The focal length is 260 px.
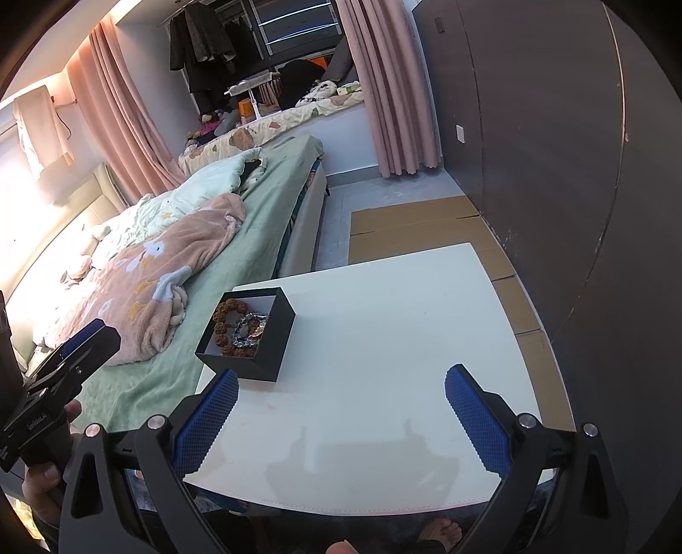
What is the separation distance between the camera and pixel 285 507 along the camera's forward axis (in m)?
0.198

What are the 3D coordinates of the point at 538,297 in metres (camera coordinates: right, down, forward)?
(0.658, 0.019, 0.689)

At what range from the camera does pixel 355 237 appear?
1.275 m

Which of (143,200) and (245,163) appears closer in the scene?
(245,163)

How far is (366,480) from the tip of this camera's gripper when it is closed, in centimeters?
16.8

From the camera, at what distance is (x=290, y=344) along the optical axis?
0.356 metres

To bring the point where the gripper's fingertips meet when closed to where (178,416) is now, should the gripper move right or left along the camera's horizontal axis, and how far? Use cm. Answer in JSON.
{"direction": "left", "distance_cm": 5.6}

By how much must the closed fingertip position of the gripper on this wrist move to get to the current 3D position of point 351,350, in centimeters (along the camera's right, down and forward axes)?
(1.2, 3.7, 19.3)

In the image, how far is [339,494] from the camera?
7.91 inches

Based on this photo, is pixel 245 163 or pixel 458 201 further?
pixel 458 201

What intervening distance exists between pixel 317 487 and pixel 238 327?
0.244 meters

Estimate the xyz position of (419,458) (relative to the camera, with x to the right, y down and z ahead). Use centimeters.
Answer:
(7.6, 16.2, 20.9)

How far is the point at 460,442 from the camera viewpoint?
206 millimetres

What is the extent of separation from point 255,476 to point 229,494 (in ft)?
0.148

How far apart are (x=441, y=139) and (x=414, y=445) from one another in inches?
70.37

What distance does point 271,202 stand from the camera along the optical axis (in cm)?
78.3

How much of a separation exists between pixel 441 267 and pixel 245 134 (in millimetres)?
1753

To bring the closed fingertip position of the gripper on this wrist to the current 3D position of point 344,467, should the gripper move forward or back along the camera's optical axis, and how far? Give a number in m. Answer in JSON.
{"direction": "forward", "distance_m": 0.093}

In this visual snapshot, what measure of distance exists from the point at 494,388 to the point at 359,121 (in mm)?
1718

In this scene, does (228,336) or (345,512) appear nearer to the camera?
(345,512)

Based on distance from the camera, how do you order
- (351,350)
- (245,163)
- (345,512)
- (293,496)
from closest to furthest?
(345,512)
(293,496)
(351,350)
(245,163)

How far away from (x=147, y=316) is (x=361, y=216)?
120.0 centimetres

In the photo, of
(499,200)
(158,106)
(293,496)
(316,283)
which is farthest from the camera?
(158,106)

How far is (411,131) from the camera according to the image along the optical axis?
4.439ft

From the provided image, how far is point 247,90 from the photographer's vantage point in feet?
4.500

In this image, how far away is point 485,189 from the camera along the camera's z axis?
39.31 inches

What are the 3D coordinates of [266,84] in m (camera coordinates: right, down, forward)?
(-0.687, -1.917, 1.782)
